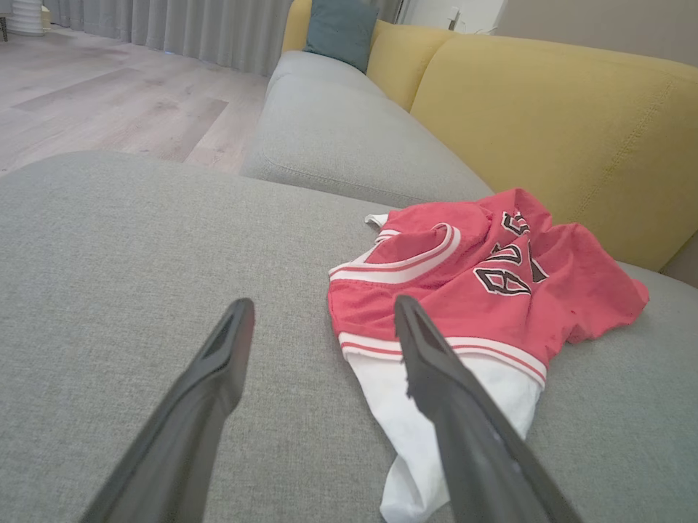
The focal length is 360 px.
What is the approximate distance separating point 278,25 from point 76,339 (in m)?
3.759

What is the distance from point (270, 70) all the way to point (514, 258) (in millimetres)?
3634

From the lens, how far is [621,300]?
369mm

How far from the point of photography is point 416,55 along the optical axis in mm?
1657

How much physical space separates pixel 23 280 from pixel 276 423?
0.191m

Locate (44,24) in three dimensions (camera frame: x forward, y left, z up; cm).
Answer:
(249.5, 231.9, 182.9)

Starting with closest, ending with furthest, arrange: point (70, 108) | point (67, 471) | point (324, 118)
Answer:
point (67, 471)
point (324, 118)
point (70, 108)

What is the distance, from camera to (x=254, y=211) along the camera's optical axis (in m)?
0.361

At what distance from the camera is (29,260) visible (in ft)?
0.742

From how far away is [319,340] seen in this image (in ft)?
0.786

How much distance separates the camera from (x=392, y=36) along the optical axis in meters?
2.138

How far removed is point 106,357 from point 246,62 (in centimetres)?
377.5

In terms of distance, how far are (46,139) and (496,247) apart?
149.7 centimetres

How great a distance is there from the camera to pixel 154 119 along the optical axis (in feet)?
5.256

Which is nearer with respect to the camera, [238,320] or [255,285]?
[238,320]

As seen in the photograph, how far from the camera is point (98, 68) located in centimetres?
209.3

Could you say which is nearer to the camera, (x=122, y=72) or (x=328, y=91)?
(x=328, y=91)

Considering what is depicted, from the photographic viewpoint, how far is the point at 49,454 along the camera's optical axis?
0.143m

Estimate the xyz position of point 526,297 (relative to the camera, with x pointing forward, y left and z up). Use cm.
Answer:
(31.5, -15.2, -3.1)

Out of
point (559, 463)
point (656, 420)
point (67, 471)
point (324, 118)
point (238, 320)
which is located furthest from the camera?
point (324, 118)

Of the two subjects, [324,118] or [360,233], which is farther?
[324,118]

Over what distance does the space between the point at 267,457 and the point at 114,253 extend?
18.9cm

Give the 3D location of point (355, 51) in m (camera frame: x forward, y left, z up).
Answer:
(2.504, -0.039, 1.451)
